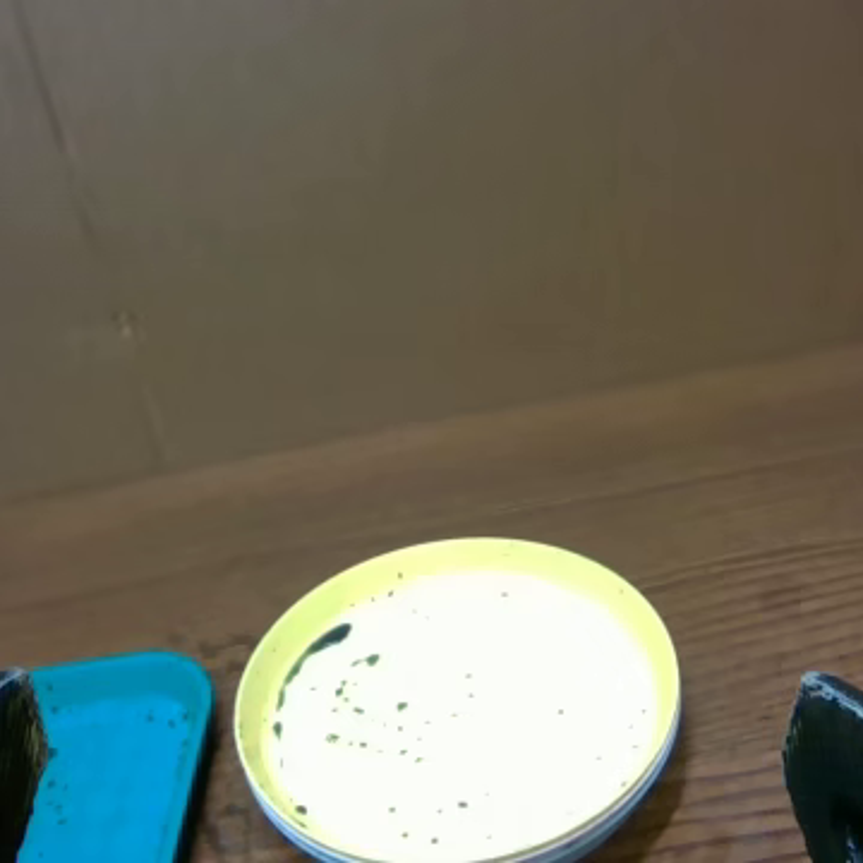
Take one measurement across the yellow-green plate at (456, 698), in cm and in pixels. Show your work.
Real span ≈ 18.3 cm
Opposite edges: (238, 699), (679, 699)
Span in pixels = 679 − 238 = 441 px
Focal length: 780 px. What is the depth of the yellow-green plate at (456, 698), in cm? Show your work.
Depth = focal length × real span ÷ span in pixels = 780 × 18.3 ÷ 441 = 32.4 cm
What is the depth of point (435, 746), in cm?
31.4
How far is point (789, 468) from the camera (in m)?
0.477
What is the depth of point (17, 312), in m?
0.579
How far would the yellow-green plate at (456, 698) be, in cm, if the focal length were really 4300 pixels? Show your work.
Depth = focal length × real span ÷ span in pixels = 4300 × 18.3 ÷ 441 = 178.4 cm
